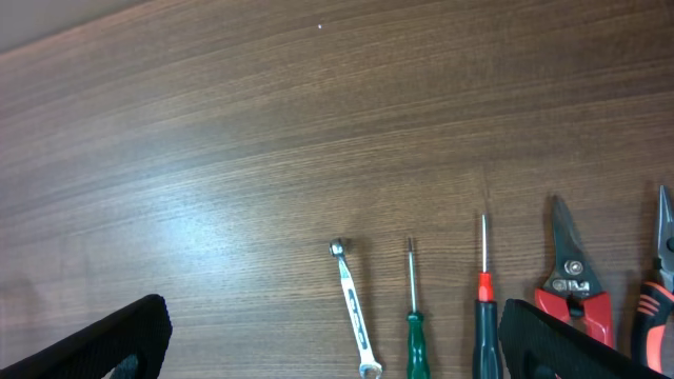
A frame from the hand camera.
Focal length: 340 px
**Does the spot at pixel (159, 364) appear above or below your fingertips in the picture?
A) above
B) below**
B

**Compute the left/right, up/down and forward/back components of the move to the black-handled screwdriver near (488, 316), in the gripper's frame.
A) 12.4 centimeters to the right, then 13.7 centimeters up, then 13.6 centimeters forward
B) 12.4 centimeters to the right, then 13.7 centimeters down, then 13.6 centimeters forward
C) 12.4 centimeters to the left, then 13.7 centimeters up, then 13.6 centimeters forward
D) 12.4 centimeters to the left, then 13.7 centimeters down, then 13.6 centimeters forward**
B

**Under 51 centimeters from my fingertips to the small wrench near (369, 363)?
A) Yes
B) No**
A

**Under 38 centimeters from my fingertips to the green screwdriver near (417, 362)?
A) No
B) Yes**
B

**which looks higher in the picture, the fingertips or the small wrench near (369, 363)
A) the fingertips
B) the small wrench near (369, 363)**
A

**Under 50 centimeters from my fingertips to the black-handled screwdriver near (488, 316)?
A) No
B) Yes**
B

